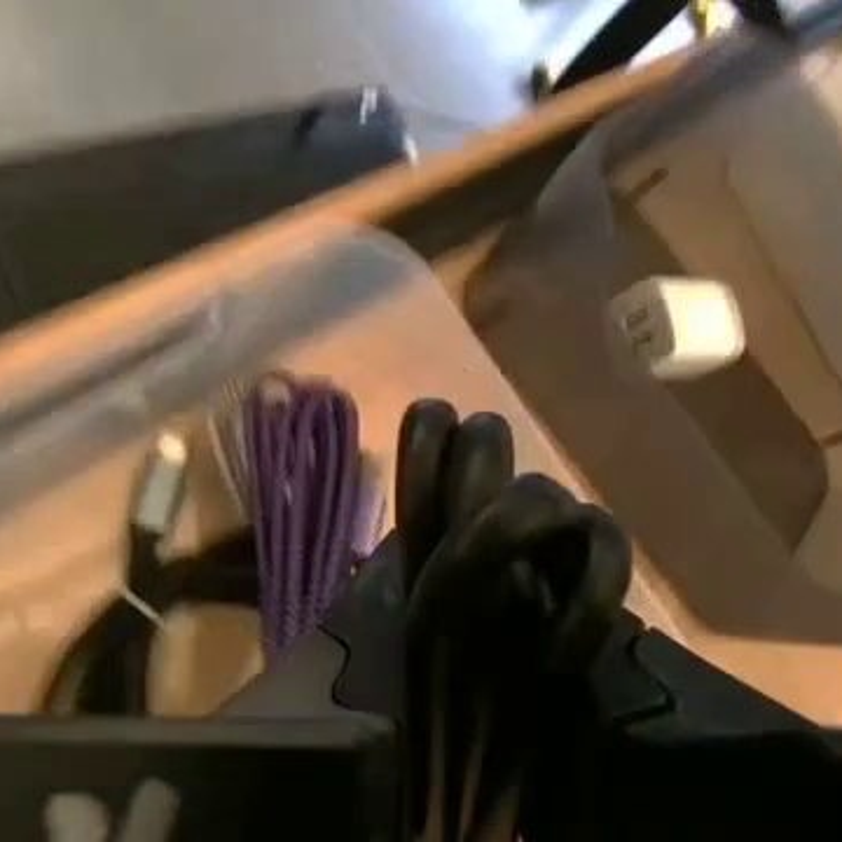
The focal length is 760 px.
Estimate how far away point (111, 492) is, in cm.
20.7
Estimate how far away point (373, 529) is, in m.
0.193
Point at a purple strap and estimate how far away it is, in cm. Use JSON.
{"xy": [300, 412], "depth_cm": 19.1}
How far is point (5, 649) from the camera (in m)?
0.185
